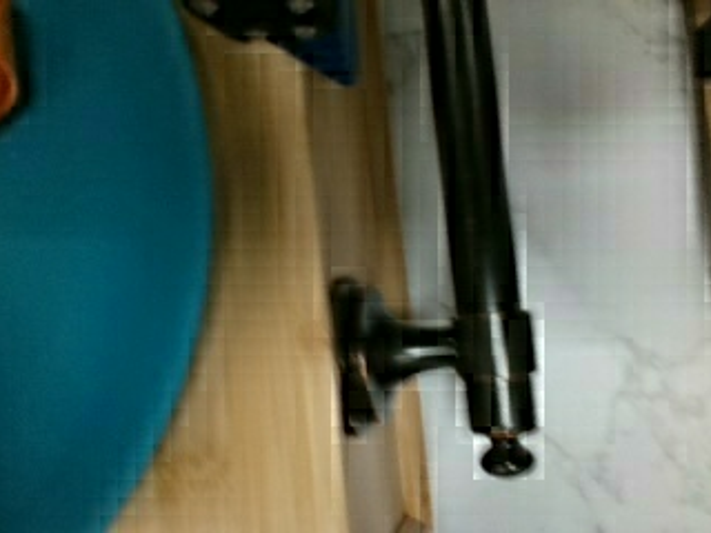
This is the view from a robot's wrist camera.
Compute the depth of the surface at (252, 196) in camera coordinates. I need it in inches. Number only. 7.4
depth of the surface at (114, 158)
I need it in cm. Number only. 18.8
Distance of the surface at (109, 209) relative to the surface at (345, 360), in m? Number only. 0.078
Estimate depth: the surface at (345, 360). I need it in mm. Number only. 204
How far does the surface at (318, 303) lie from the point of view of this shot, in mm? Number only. 182
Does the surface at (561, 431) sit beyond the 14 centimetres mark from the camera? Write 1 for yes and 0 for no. 1
